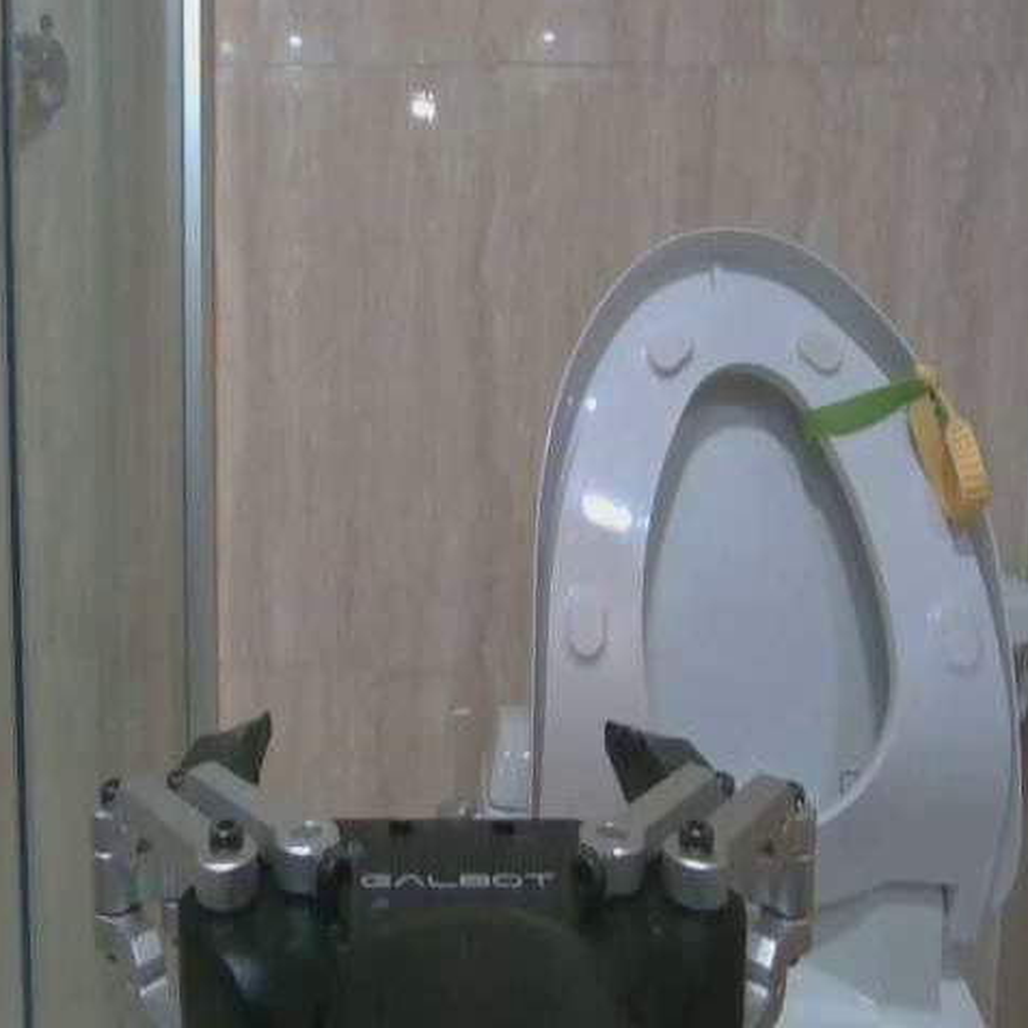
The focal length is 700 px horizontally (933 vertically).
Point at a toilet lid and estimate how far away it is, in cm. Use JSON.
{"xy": [763, 594], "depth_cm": 64.8}
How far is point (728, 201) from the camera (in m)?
0.898
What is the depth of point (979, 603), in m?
0.567
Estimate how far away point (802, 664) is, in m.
0.640
